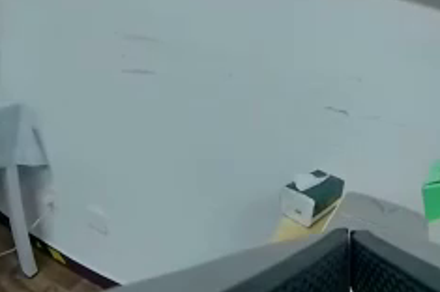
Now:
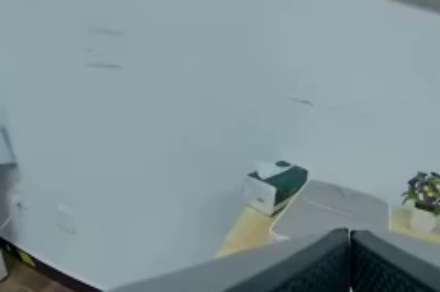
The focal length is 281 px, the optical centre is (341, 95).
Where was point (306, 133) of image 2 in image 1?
[341, 143]
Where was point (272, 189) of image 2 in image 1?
[310, 201]
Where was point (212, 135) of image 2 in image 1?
[247, 143]
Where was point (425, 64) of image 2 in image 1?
out of view
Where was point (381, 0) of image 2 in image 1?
[419, 8]
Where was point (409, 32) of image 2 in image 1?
out of view
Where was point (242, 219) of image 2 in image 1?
[280, 230]
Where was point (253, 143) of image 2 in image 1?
[288, 151]
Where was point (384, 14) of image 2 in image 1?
[423, 21]
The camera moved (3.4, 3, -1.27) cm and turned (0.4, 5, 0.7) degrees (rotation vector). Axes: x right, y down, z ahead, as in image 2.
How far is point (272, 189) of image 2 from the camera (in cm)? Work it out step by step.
Match in image 1: (310, 201)
Lens distortion: too large to triangulate
Estimated depth ≈ 59.1 cm
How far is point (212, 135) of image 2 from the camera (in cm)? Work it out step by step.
Match in image 1: (247, 143)
Lens distortion: too large to triangulate
Estimated depth ≈ 75.7 cm
